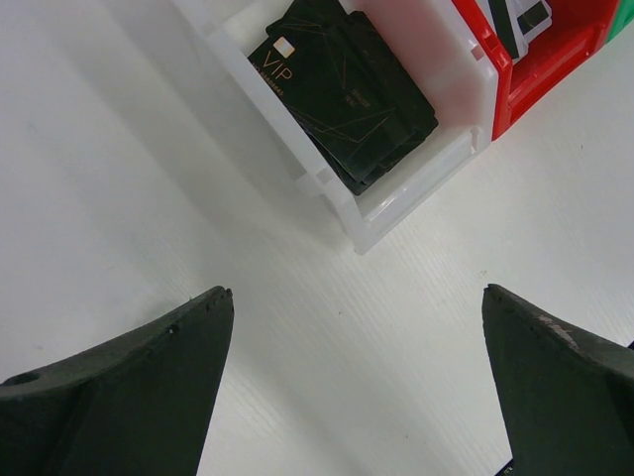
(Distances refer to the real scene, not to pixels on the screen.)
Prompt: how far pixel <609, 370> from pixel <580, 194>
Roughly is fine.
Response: About 31 cm.

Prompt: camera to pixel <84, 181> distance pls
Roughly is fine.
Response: About 27 cm.

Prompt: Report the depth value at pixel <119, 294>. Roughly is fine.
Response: About 28 cm.

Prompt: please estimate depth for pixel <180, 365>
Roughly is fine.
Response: About 11 cm.

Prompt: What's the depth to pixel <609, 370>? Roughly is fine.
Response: About 7 cm.

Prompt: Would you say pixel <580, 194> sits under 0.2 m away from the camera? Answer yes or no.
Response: No.

